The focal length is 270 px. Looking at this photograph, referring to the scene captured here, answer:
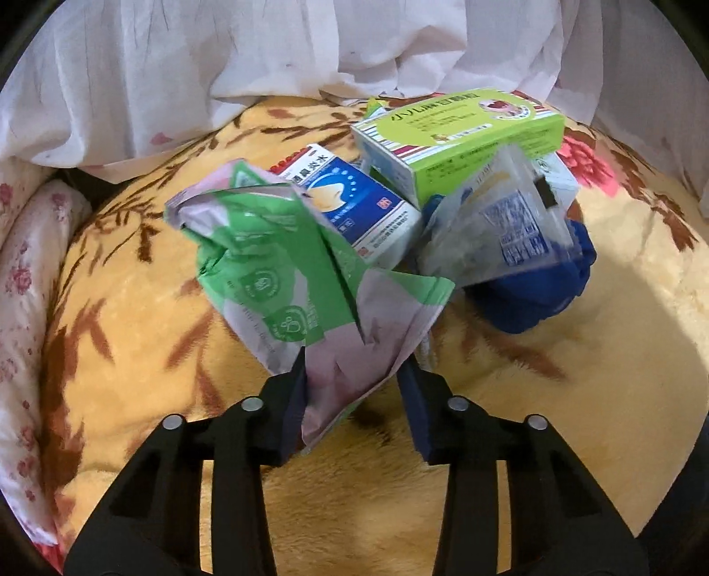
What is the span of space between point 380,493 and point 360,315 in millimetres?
77

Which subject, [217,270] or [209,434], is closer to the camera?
[209,434]

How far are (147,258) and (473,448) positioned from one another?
0.274 m

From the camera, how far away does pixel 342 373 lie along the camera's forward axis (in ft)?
0.333

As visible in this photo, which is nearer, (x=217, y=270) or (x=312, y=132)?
(x=217, y=270)

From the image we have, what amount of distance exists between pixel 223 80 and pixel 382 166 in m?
0.362

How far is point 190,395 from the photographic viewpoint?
0.136 metres

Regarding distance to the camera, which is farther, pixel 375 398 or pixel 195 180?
pixel 195 180

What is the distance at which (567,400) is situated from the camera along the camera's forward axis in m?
0.099

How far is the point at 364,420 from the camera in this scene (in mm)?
117

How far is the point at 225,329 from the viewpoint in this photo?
15.8cm

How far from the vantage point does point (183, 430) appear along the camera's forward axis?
6.1cm

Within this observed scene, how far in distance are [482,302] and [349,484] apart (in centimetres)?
11.7

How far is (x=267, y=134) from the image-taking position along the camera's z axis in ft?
1.057

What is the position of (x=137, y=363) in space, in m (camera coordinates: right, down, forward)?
(-0.159, 0.055, 0.145)

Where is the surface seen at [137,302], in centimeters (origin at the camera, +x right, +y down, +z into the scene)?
(-17.8, 1.2, 16.8)

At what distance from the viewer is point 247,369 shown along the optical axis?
14.5 cm

